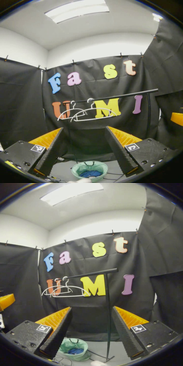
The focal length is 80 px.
Operator: Judging by depth only, is pixel (48,79) nearer to the viewer than pixel (118,110)?
Robot: no
Operator: Which is closer: pixel (41,120), pixel (107,41)?
Robot: pixel (41,120)
Operator: Quick one: depth of pixel (84,122)? Report lengths in millimetres. No need to be exact.
Robot: 1000 millimeters
Operator: Pixel (30,108): less than 400 millimeters from camera?
Robot: no
